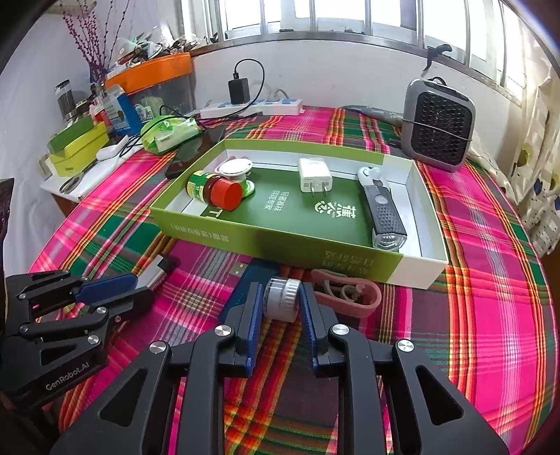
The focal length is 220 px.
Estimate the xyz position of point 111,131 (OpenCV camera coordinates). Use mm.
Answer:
(-554, -343, 491)

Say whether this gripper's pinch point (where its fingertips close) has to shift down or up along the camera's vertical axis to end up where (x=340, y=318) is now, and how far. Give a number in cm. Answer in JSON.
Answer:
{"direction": "down", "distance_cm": 1.9}

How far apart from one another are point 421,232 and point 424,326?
87mm

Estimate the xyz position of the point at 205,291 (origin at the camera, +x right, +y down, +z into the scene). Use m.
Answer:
(-0.054, 0.042, 0.149)

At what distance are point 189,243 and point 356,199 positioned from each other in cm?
16.7

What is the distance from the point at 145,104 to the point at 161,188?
1.441 ft

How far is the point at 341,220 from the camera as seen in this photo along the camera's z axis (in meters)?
0.19

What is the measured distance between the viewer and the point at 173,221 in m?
0.17

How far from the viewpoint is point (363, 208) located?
0.20 metres

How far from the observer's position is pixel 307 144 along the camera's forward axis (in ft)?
0.76

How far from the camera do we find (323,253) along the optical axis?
5.40 inches

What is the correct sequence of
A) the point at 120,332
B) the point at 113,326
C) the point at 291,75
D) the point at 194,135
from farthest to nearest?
1. the point at 291,75
2. the point at 194,135
3. the point at 120,332
4. the point at 113,326

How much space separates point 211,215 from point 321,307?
14.7cm

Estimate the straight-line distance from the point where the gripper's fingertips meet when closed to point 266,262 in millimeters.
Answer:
27

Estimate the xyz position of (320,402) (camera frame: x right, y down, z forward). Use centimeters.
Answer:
(2.4, 9.6, 9.4)

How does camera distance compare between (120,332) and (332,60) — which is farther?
(332,60)

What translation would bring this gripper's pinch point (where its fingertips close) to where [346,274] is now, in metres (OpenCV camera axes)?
(0.047, -0.009, 0.017)

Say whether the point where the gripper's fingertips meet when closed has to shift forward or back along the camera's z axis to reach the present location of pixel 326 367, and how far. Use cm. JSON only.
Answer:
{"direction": "back", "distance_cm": 6.7}

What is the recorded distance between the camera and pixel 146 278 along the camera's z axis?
0.480 feet

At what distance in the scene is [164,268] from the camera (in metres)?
0.15

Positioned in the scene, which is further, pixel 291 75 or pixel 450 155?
pixel 291 75

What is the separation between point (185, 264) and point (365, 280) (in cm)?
13.9

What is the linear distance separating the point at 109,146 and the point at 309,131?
1.643 feet

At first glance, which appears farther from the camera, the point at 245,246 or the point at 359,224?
the point at 359,224

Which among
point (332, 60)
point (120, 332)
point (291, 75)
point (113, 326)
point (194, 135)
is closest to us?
point (113, 326)

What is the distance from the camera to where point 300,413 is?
3.56 inches

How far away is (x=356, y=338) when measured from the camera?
0.07m
